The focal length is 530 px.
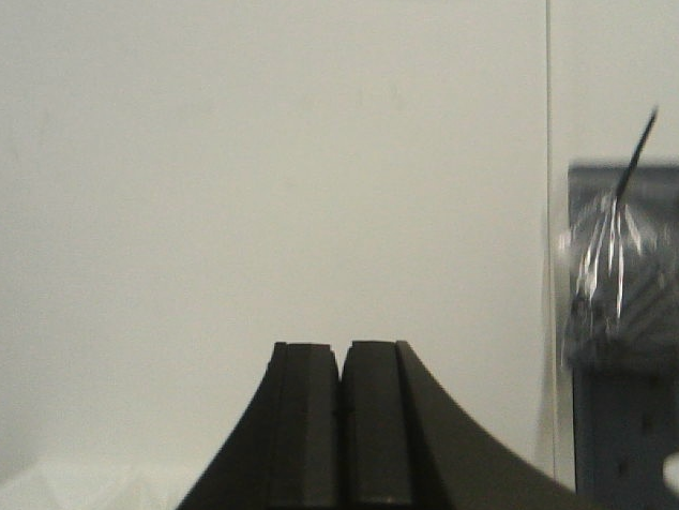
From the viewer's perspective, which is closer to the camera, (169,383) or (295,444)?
(295,444)

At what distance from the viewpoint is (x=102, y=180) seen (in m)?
0.830

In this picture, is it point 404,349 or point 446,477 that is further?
point 404,349

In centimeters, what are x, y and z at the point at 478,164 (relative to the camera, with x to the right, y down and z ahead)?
(21.3, -13.9, 80.8)

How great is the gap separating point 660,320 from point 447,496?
30.07 inches

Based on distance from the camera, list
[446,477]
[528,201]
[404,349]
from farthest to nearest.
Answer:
[528,201]
[404,349]
[446,477]

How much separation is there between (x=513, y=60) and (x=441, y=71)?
109mm

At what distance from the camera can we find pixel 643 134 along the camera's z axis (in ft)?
2.545

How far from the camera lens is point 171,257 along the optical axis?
32.53 inches

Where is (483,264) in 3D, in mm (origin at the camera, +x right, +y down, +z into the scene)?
(220, 14, 808)

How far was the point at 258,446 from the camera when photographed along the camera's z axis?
0.080 m

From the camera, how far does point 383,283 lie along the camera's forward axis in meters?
0.815

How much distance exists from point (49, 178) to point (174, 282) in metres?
0.257

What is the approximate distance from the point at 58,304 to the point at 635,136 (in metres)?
0.920

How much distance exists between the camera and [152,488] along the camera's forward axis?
2.637ft

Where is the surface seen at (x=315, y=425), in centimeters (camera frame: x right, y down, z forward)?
(-0.4, 2.7, 8.5)

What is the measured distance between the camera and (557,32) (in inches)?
31.35

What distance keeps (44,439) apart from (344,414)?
908 millimetres

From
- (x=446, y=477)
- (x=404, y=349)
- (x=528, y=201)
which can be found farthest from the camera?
(x=528, y=201)

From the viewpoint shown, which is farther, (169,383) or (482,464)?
(169,383)

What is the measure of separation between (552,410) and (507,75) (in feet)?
1.670

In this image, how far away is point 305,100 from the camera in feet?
2.678

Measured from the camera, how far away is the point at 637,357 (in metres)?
0.768
